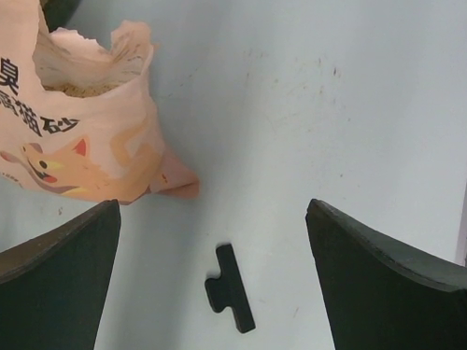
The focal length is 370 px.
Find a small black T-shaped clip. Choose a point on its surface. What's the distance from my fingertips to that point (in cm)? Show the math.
Where the fingertips would meet: pixel (212, 207), depth: about 14.9 cm
Small black T-shaped clip: pixel (230, 288), depth: about 42.2 cm
Forward = object depth - fingertip depth = 42.2 - 14.9 = 27.3 cm
Right of the fingertips: about 1.8 cm
Down from the fingertips: about 12.5 cm
Straight-line distance = sqrt(forward^2 + right^2 + down^2) = sqrt(27.3^2 + 1.8^2 + 12.5^2) = 30.1 cm
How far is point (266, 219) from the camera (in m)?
0.44
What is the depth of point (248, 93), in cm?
45.1
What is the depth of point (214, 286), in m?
0.43
